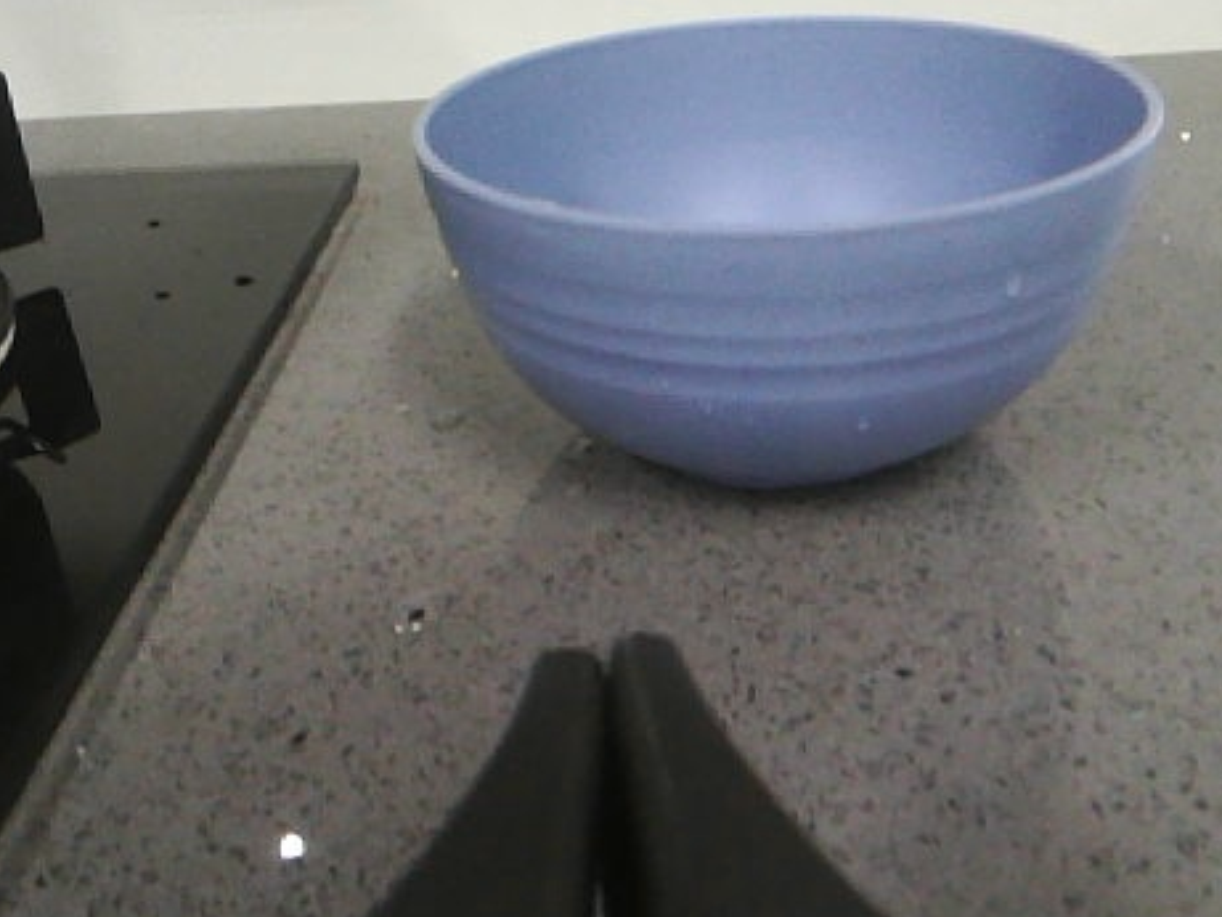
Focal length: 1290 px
The estimated depth of the blue bowl from the camera is 20 cm.
The width across the blue bowl works out to 12 cm.
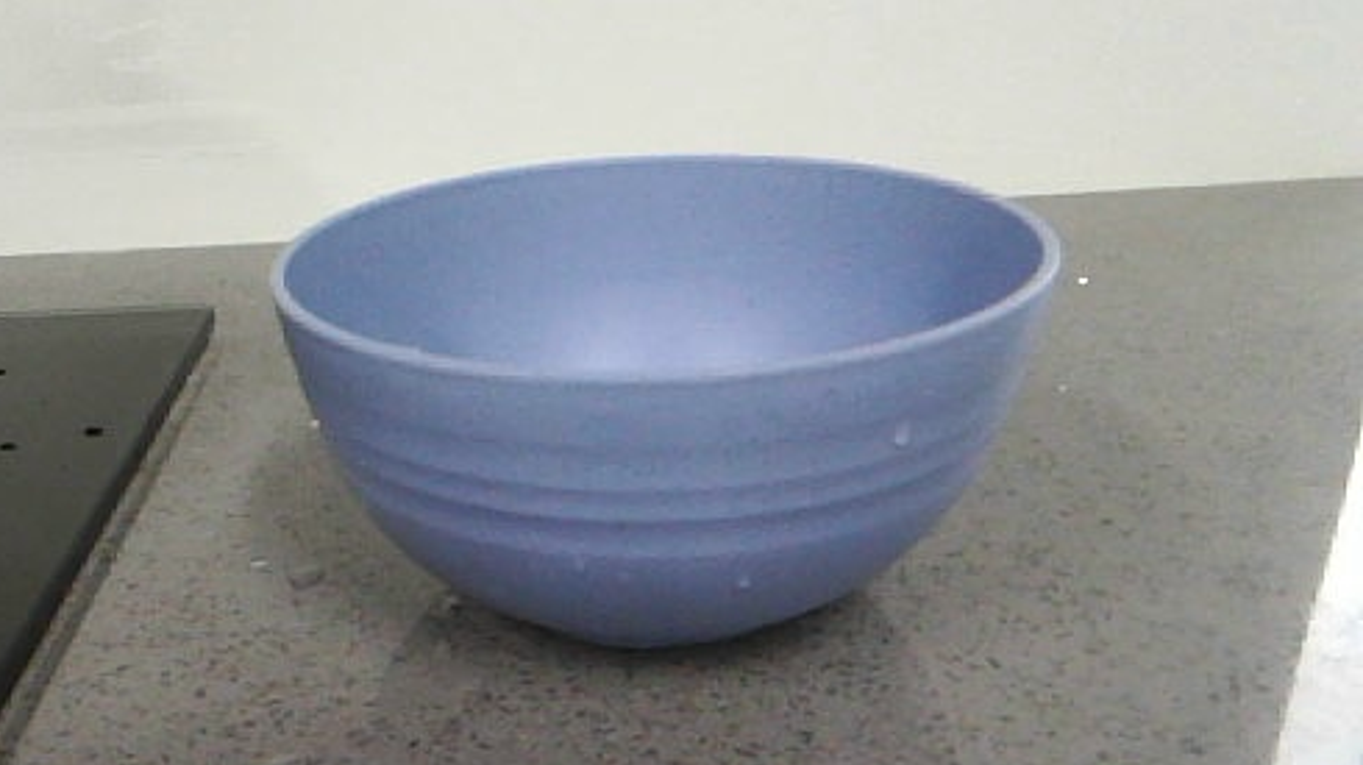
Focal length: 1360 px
The estimated depth of the blue bowl from the camera is 20 cm.
